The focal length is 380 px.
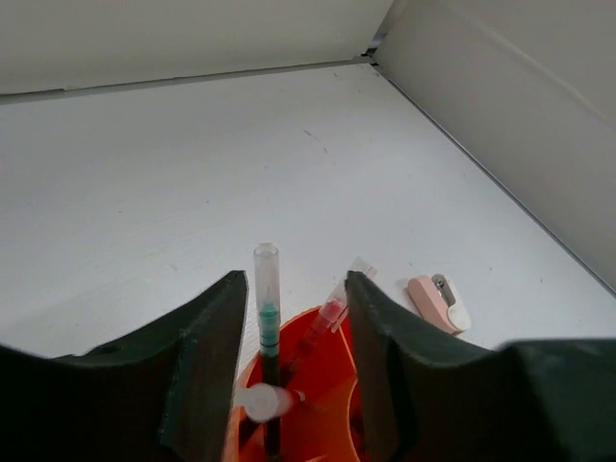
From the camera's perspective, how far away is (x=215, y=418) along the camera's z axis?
0.330 feet

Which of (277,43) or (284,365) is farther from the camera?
(277,43)

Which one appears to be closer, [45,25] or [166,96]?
[45,25]

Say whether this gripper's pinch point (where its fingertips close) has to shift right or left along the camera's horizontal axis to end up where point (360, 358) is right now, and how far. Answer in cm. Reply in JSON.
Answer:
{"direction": "right", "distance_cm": 2.0}

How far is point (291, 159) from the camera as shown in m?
0.432

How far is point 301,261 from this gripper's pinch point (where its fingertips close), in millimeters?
203

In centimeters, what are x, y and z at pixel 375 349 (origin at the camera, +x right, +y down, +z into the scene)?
(1.4, 2.5, 8.3)

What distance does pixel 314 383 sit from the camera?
21.4 cm

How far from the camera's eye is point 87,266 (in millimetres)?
273

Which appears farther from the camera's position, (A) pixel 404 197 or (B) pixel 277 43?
(B) pixel 277 43

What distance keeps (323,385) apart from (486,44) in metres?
0.626

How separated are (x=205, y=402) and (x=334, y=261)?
0.282m

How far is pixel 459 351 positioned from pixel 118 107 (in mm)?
406

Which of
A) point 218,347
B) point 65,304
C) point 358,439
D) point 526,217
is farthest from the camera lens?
point 526,217

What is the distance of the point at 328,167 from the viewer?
449 mm

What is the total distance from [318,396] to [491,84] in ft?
2.007

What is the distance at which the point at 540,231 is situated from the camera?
0.564 metres

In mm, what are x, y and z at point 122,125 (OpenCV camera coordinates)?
(-183, -108, 363)

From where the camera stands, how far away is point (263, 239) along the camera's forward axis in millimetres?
350

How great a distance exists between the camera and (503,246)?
0.501m

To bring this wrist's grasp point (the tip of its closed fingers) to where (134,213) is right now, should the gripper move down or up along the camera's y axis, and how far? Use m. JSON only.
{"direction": "up", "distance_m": 0.036}

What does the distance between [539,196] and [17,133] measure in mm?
703

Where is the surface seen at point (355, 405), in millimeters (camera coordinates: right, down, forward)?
(20, 77, 171)

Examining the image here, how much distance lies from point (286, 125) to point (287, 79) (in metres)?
0.106

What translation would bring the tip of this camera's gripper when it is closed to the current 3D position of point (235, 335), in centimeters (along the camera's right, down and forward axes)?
(-1.9, 1.7, -2.5)

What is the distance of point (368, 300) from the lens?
10.7 cm

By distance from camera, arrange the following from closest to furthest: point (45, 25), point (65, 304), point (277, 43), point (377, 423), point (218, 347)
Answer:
point (377, 423) → point (218, 347) → point (65, 304) → point (45, 25) → point (277, 43)
